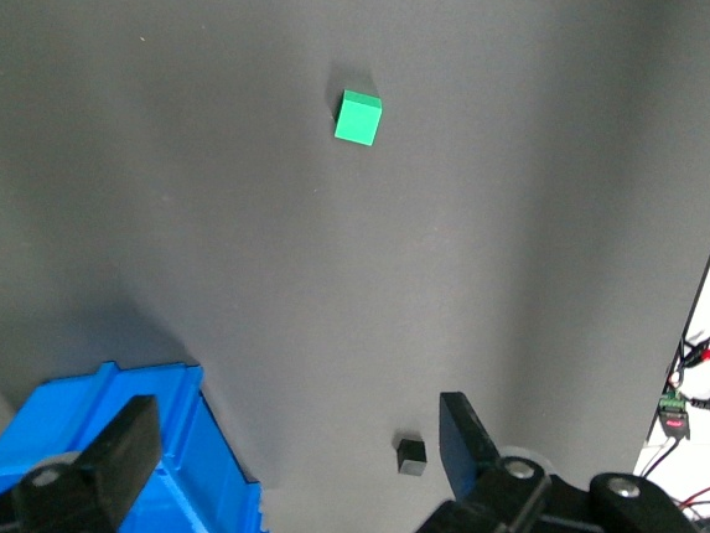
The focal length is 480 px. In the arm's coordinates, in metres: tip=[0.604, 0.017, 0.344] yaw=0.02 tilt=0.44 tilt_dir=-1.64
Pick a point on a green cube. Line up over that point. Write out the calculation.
Green cube: pixel (357, 118)
Spot straight below the gripper: (332, 125)
Error right in the image ≈ 0.023 m
Error up in the image ≈ 0.016 m
Image right, in the arm's axes = (cos(yaw), sin(yaw)) = (cos(0.02), sin(0.02)) = (1.000, 0.020)
Image up, in the arm's axes = (-sin(yaw), cos(yaw)) = (-0.020, 1.000)
Move = error right · image right + error up · image up = 0.023 · (1.000, 0.020) + 0.016 · (-0.020, 1.000) = (0.023, 0.016) m
Goal = tip + move = (0.604, 0.017) + (0.023, 0.016) = (0.627, 0.033) m
Length of the move = √(0.023² + 0.016²) = 0.028 m
Lined up to begin with (within 0.02 m)? 0.028 ≥ 0.02, so no
